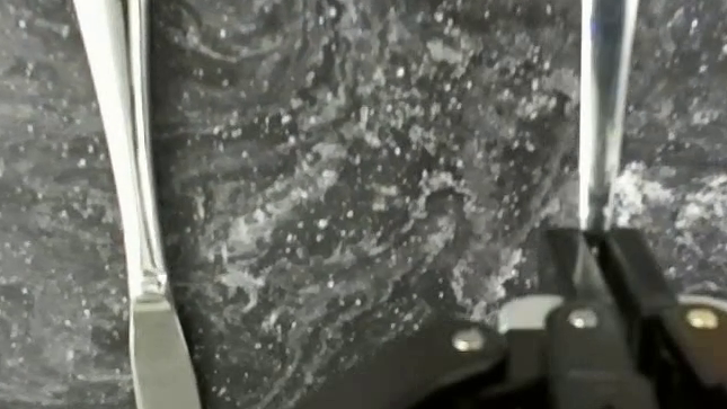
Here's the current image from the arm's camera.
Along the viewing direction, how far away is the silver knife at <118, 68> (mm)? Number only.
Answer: 251
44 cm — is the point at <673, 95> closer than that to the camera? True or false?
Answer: True.
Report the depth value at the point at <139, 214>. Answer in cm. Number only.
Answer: 26
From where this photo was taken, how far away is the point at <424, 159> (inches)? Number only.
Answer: 10
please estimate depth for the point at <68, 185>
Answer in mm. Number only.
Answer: 267
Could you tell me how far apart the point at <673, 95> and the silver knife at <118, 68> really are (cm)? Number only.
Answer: 17
